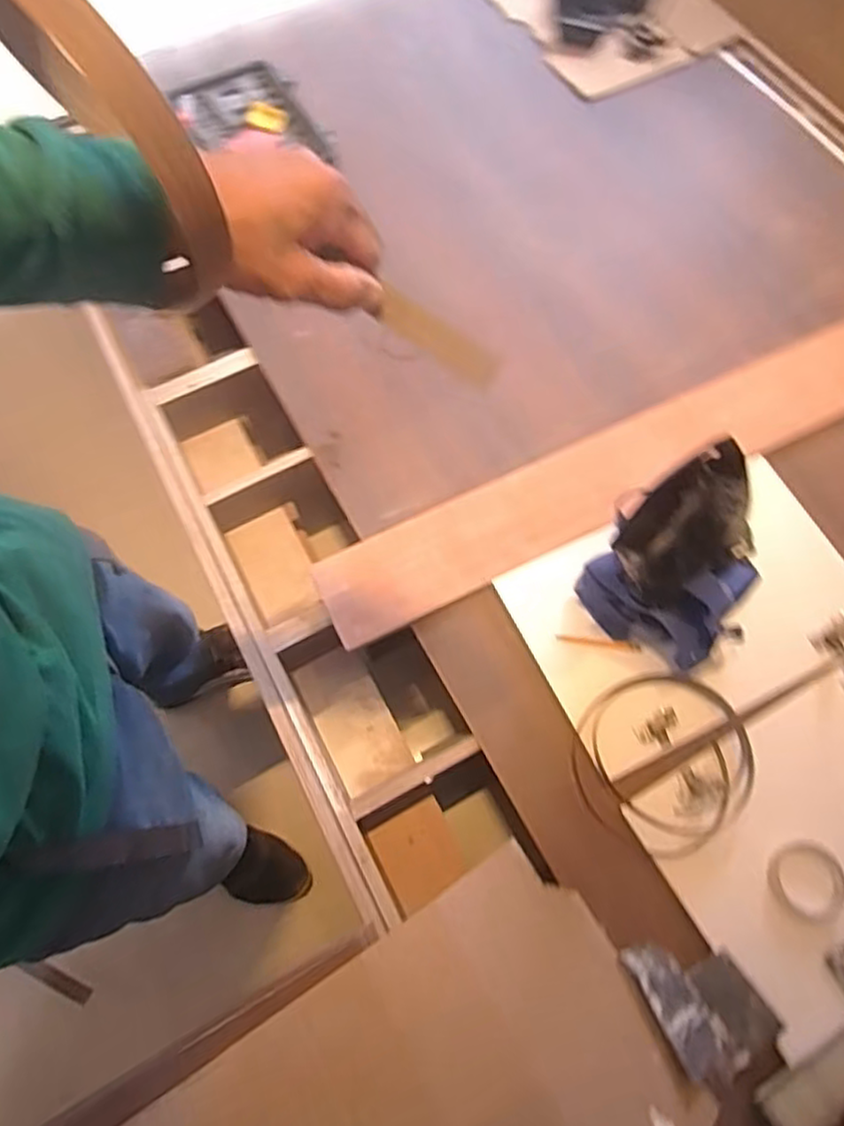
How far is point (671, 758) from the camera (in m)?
0.920
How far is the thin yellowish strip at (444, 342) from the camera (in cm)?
42.3
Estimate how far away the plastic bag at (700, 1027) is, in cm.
82.0
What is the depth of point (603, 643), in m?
1.012
